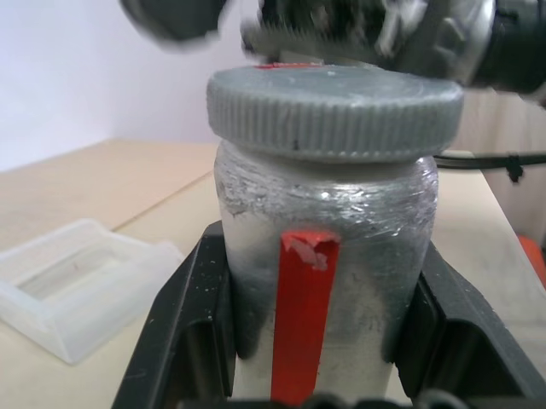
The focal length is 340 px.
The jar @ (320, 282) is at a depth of 5.9 cm.
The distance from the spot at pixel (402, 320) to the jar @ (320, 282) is 2.3 cm.
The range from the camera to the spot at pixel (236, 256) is 6.5 cm.
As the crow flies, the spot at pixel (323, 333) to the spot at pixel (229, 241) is 2.5 cm.
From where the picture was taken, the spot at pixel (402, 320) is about 6.8 cm away.
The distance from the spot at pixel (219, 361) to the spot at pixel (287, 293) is 1.9 cm.
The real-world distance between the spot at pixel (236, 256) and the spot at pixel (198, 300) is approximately 1.1 cm.
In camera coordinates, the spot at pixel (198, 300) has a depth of 6.2 cm.
